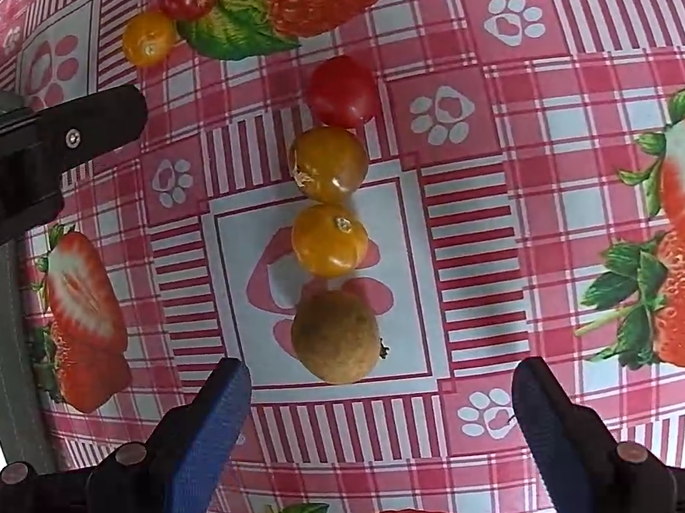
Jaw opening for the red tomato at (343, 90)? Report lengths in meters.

0.020 meters.

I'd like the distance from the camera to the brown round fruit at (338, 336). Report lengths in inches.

4.6 inches.

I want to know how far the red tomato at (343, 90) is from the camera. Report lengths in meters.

0.116 meters.

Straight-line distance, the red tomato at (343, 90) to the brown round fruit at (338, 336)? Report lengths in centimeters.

6.7 centimeters.

